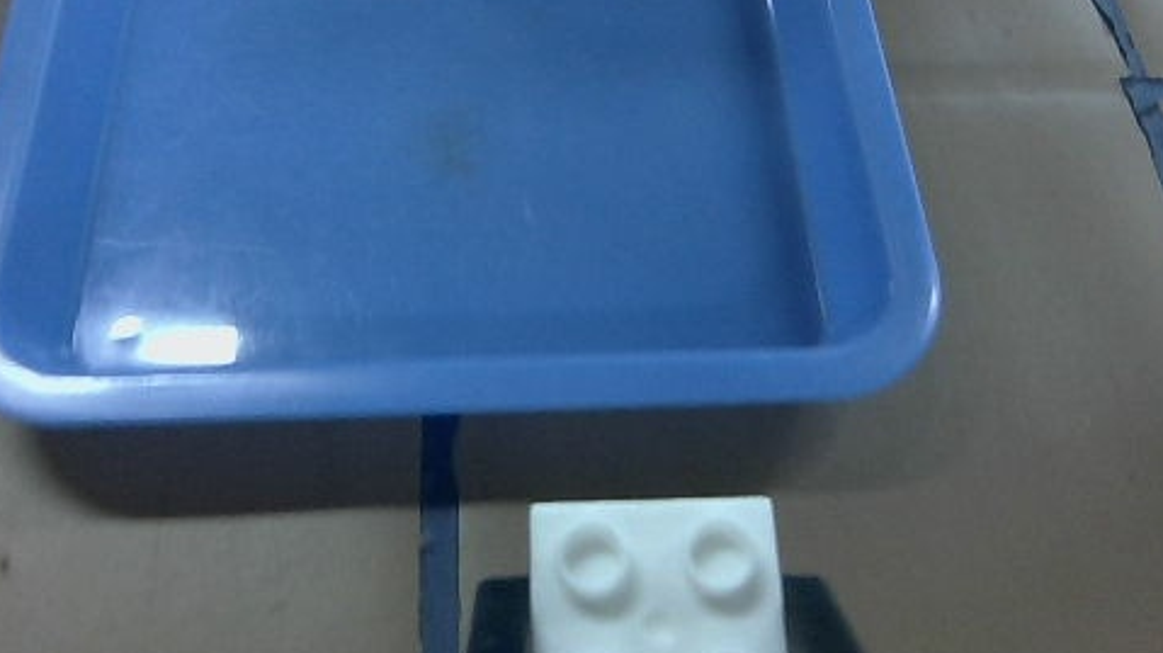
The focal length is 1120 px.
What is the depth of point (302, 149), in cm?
35.5
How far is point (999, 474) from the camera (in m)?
0.31
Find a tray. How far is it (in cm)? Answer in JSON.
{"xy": [583, 163], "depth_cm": 35.8}
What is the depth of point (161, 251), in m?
0.33
